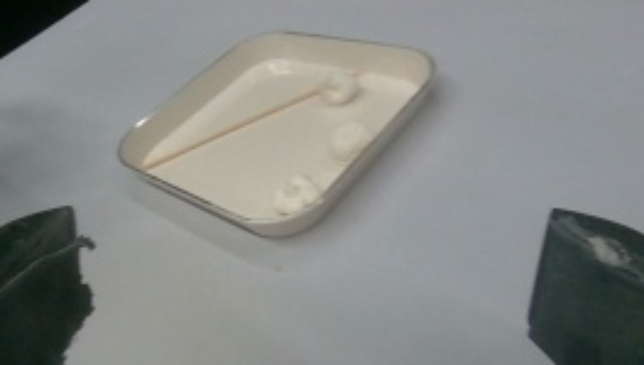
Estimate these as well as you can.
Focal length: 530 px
Q1. How far does the camera sit from the tray at pixel column 143, row 153? I need it in centimetres. A rough figure will do.
A1. Looking through the camera, the tray at pixel column 143, row 153 is about 32 cm away.

Q2. What's the depth of the spot at pixel column 424, row 216 in this frame? I need it in centimetres. A rough figure will do.
A2. The spot at pixel column 424, row 216 lies at roughly 25 cm from the camera.

Q3. Please report the distance between the lens and the spot at pixel column 216, row 221. I need it in centimetres. A rough figure will do.
A3. The spot at pixel column 216, row 221 appears at a camera distance of 27 cm.

Q4. How much greater is the camera distance to the spot at pixel column 419, row 6 than to the spot at pixel column 424, row 106? I need it in centimetres. A rough figure will do.
A4. Along the optical axis, the spot at pixel column 419, row 6 is offset behind the spot at pixel column 424, row 106 by 9 cm.

Q5. Looking at this photo, what's the depth of the spot at pixel column 510, row 153? I need it in centimetres. A rough figure will do.
A5. Measured from the camera, the spot at pixel column 510, row 153 is 27 cm away.

